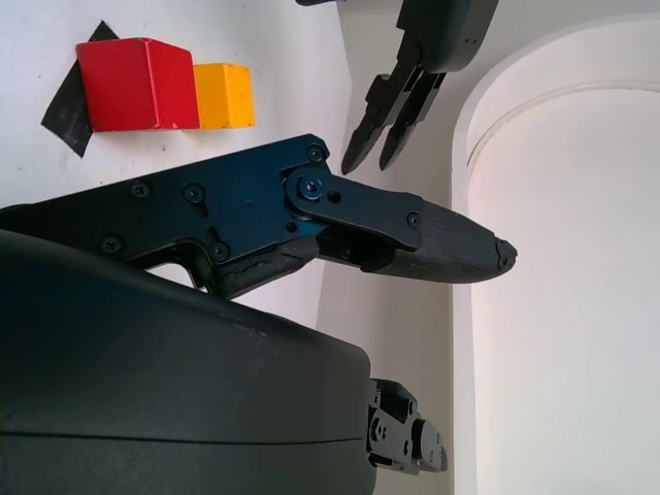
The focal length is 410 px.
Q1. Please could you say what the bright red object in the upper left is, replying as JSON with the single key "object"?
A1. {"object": "block"}

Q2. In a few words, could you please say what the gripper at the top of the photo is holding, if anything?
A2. Nothing at all

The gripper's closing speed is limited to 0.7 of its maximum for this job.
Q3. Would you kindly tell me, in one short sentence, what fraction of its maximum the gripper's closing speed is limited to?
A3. The closing speed is limited to 0.7 of its maximum.

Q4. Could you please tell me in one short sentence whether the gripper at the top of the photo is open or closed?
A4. It is slightly open, with a gap between its two fingers.

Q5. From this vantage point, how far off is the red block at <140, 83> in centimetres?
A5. That's 23.0 cm.

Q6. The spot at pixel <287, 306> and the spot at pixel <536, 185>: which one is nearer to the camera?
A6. I'd say the spot at pixel <287, 306>.

